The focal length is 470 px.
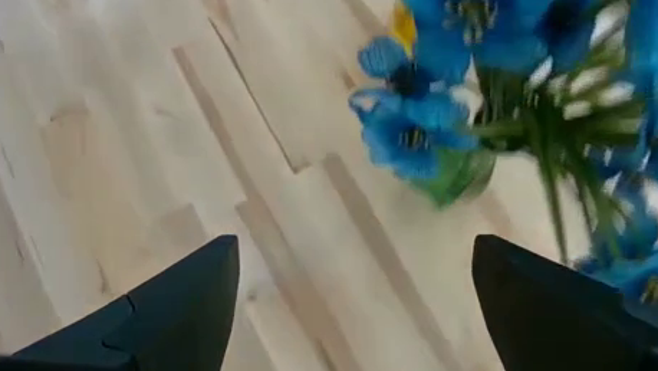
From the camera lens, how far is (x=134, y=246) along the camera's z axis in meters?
0.39

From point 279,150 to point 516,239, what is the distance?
219 millimetres

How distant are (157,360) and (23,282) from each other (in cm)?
39.9

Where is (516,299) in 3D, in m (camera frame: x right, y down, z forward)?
(0.036, 0.022, 0.089)

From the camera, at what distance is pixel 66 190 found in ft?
1.32

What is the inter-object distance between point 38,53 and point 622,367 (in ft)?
1.65

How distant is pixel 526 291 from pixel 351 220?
317 millimetres

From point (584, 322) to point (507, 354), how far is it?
0.088 feet

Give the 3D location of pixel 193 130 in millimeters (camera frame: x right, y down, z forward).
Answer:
(-122, -50, 415)

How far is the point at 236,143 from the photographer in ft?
1.36

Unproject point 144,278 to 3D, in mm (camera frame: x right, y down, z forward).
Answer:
(-155, 77, 388)

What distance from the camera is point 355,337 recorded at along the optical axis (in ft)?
1.26

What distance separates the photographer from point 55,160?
1.335 ft

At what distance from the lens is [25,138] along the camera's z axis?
16.15 inches

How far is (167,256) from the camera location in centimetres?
39.2

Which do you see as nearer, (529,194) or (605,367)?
(605,367)

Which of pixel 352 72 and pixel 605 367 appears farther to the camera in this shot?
pixel 352 72

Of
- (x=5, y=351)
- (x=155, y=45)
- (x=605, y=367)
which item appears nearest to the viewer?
(x=605, y=367)

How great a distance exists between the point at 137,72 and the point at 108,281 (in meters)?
0.19

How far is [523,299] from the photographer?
0.09m

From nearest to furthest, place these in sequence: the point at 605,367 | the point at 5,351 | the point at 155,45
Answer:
the point at 605,367
the point at 5,351
the point at 155,45

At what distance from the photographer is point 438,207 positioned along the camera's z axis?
0.41m
